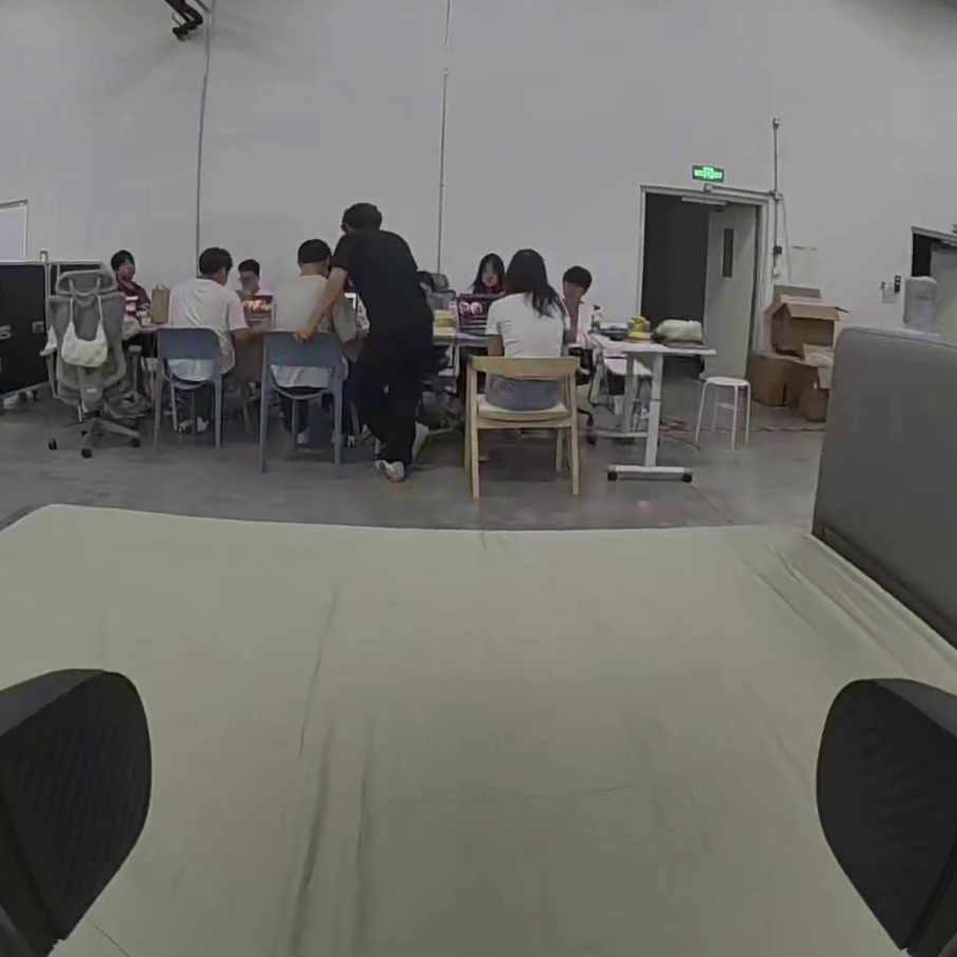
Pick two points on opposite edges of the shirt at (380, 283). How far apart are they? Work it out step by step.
Physical size ≈ 55.0 cm
Endpoints: (363, 231), (396, 332)
Size in pixels = sqrt((396 - 363)^2 + (332 - 231)^2) = 106 px
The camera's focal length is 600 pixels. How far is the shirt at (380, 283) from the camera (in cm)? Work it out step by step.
Depth = focal length * physical size / size in pixels = 600 * 55.0 / 106 = 311.3 cm
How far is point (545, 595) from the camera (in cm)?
106.5
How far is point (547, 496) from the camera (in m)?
3.022
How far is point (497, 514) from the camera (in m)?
2.734
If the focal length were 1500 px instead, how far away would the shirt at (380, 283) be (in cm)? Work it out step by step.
Depth = focal length * physical size / size in pixels = 1500 * 55.0 / 106 = 778.3 cm
